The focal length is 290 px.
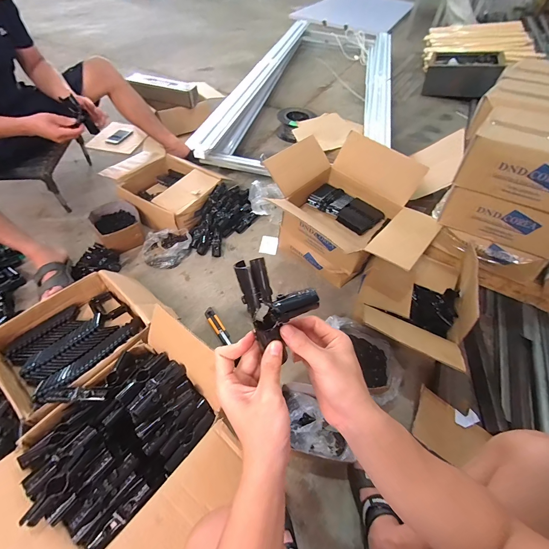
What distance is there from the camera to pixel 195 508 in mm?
568

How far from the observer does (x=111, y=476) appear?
0.545 meters

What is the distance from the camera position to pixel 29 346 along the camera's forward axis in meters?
0.796

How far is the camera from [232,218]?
46.43 inches

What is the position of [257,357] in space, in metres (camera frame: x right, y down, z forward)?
(-0.020, 0.099, 0.342)

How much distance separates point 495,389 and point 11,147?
69.46 inches

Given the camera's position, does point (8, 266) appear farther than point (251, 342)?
Yes

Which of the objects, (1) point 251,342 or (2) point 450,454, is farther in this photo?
(2) point 450,454

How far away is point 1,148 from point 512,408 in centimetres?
180.4

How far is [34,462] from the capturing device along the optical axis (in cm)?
56.2

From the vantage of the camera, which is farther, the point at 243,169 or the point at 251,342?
the point at 243,169

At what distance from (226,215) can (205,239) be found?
12.9cm

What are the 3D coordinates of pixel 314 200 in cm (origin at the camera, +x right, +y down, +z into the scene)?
(14.8, -26.9, 105.3)

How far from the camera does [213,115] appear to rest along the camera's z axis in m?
1.422

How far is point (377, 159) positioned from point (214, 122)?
813 mm

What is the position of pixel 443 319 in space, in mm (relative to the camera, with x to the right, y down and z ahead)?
(520, 138, 885)

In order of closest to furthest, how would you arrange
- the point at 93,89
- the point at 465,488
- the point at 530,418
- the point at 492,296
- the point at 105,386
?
1. the point at 465,488
2. the point at 105,386
3. the point at 530,418
4. the point at 492,296
5. the point at 93,89

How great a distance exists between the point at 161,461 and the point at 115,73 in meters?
1.416

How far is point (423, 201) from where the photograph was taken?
1.271 m

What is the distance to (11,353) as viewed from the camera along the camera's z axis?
779mm

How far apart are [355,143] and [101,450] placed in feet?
3.615

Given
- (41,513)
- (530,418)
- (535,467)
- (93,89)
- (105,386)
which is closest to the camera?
(535,467)

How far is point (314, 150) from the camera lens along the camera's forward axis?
3.373 feet
